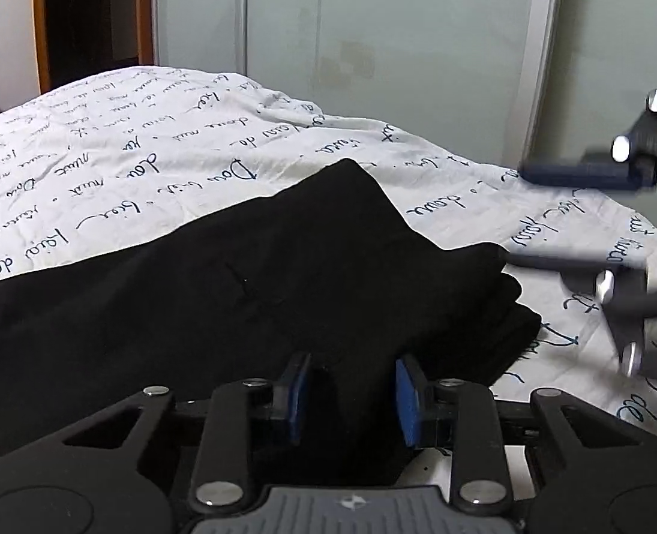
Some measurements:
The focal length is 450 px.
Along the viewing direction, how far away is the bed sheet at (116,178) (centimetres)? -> 35.9cm.
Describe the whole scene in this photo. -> A folded piece of black fabric lies on a white sheet printed with dark cursive writing. A black gripper with two fingers reaches in from the bottom, and parts of another dark gripper show at the right. Pale greenish-grey panels and a brown-framed dark opening are in the background.
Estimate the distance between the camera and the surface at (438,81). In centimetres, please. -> 62.5cm.
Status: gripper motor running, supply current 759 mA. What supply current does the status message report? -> The reported supply current is 759 mA.
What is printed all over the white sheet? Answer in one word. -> Writing
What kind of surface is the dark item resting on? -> A bed with a sheet
